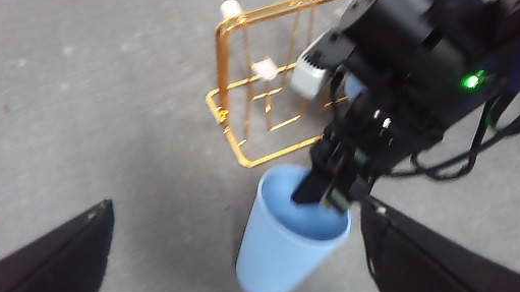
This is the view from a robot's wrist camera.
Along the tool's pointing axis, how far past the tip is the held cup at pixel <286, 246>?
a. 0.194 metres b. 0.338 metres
a
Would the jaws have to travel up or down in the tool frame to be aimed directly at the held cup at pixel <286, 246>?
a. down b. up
a
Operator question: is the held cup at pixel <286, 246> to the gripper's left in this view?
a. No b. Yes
a
